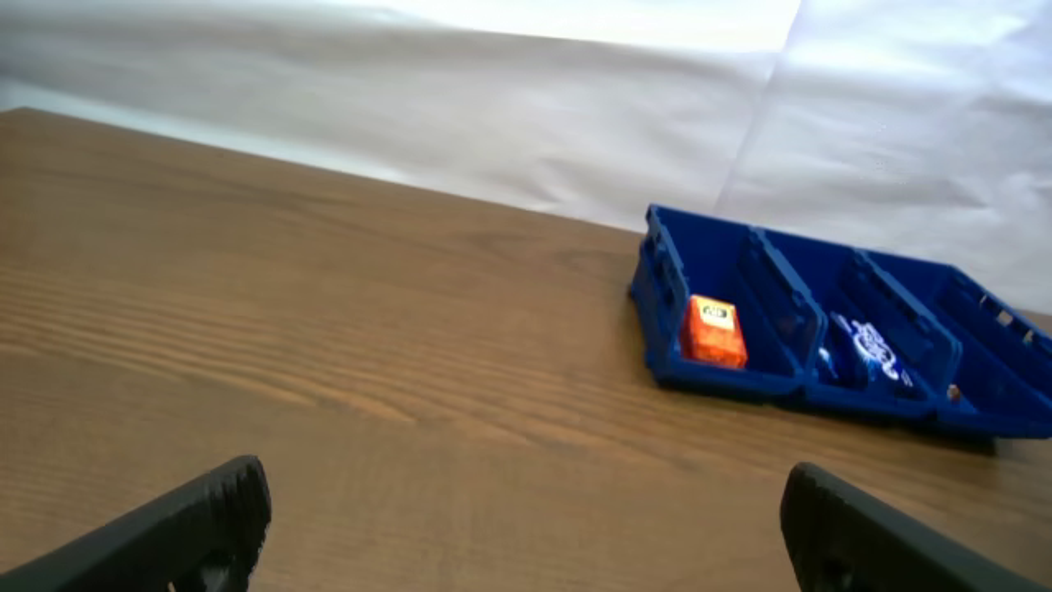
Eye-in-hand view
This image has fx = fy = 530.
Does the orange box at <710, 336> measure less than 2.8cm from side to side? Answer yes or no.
no
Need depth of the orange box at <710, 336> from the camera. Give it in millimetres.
approximately 379mm
